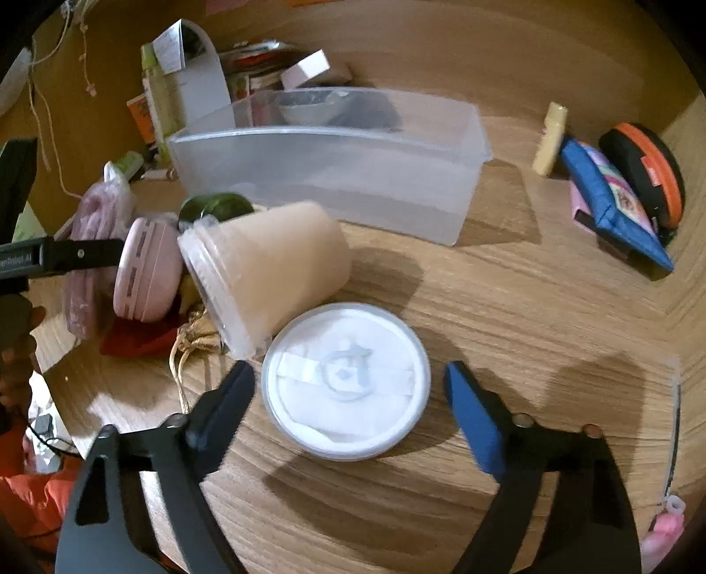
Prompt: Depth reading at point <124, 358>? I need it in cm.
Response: Depth: 12.9 centimetres.

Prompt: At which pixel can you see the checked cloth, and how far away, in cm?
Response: I can't spot any checked cloth.

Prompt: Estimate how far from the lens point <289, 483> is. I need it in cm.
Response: Looks like 9.4 centimetres.

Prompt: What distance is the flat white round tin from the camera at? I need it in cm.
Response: Estimated at 9.8 centimetres.

